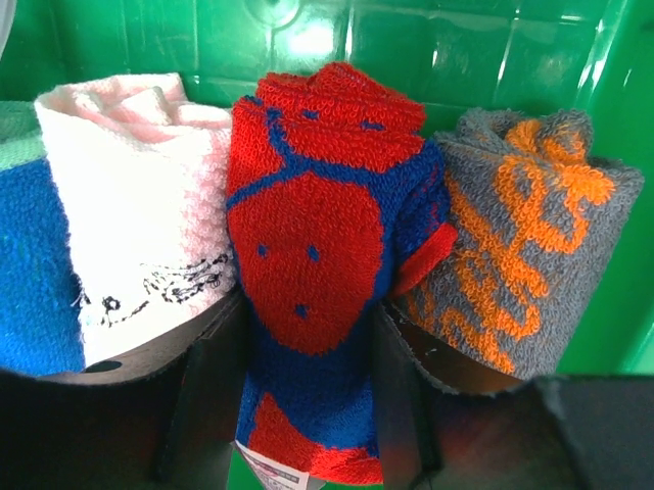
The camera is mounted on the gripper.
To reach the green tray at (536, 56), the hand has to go right.
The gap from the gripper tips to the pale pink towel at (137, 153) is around 3.0 inches.
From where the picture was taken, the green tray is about 5.1 inches away.
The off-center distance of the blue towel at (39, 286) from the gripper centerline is 3.1 inches left.
